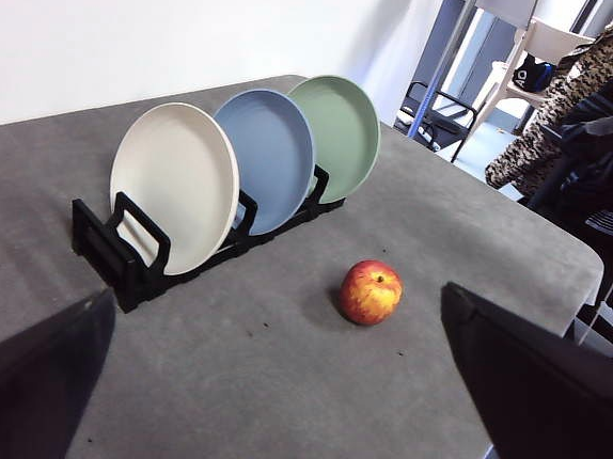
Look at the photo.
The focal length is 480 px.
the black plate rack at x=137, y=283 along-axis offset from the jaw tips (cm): 36.3
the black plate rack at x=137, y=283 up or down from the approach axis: down
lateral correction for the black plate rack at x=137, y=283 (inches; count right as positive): -6.3
